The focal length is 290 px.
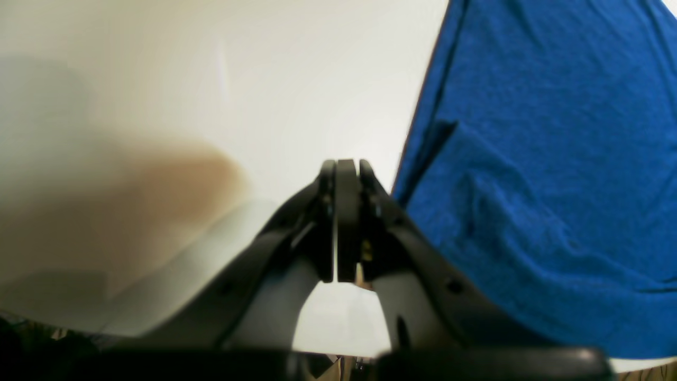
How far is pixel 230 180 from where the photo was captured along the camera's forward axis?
0.161m

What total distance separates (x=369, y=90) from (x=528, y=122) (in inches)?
4.85

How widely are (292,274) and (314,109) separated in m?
0.119

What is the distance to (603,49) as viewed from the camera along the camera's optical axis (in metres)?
0.236

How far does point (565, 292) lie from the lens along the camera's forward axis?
197mm

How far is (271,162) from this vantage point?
0.167m

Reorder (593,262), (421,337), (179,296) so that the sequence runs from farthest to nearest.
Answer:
(593,262) > (179,296) > (421,337)

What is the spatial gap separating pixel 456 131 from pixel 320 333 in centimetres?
15.1

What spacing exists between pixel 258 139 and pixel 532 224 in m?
0.186

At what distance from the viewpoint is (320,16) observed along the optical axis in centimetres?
17.9

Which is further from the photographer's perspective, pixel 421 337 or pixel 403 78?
pixel 403 78

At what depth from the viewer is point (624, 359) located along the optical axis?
22.0cm

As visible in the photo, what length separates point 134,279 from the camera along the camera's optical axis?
0.486ft

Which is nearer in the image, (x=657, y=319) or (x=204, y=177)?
(x=204, y=177)

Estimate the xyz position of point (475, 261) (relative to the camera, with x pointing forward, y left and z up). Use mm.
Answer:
(189, -86, -44)

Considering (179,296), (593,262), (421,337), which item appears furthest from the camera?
(593,262)

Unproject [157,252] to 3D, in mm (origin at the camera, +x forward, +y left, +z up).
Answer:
(151, 99, -31)

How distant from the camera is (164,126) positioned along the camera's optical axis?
0.512 feet

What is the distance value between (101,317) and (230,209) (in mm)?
82

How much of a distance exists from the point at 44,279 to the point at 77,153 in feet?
0.213

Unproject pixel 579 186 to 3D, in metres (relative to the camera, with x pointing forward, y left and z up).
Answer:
(0.224, -0.185, 0.006)

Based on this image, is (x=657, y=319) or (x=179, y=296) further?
(x=657, y=319)

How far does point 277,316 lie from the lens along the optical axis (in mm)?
75
